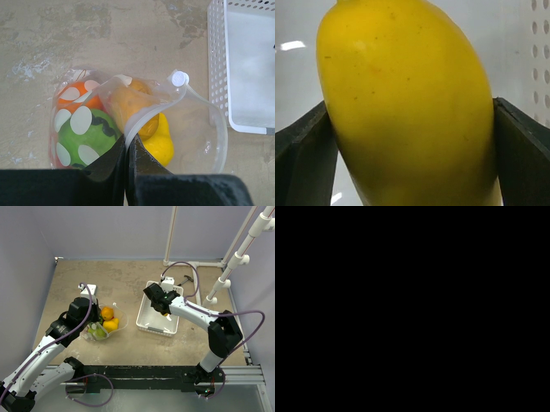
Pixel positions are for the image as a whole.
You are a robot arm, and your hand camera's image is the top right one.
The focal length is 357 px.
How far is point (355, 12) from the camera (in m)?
0.107
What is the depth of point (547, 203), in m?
0.096
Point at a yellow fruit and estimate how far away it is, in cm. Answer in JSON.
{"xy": [395, 54], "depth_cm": 10.5}
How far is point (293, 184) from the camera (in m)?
0.099
